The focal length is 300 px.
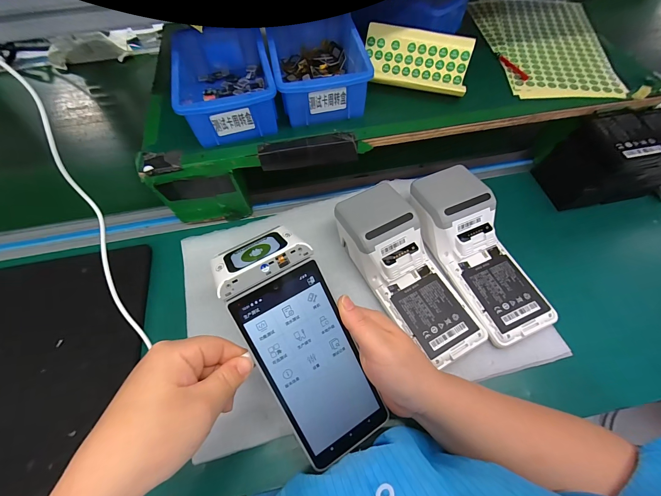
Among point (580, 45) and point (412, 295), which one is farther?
point (580, 45)

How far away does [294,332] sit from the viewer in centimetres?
24.1

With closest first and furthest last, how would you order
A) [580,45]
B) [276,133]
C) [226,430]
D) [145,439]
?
[145,439] < [226,430] < [276,133] < [580,45]

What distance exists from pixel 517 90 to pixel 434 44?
0.369ft

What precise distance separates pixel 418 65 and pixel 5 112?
2.714 feet

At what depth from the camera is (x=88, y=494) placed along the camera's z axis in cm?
14.7

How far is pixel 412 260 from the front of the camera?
0.326 metres

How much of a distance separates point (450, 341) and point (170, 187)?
344mm

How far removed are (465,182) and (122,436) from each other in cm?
37.3

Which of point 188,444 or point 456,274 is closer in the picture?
point 188,444

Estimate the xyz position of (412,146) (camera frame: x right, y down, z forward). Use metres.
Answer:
(0.130, -0.160, 0.467)

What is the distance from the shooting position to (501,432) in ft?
0.744

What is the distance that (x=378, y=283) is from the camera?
1.089ft

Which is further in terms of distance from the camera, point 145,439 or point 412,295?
point 412,295

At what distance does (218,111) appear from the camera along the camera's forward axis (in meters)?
0.283

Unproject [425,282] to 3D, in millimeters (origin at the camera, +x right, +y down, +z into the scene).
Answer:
(106, 39, 331)

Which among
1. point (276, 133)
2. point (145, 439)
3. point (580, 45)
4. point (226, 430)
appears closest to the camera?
point (145, 439)

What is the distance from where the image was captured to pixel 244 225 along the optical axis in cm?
39.4

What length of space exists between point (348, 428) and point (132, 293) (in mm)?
275

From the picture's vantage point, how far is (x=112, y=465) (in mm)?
153

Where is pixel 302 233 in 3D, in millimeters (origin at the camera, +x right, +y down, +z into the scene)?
(-36, -18, 382)

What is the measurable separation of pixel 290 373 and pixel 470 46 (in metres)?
0.386

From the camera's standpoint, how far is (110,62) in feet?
1.974
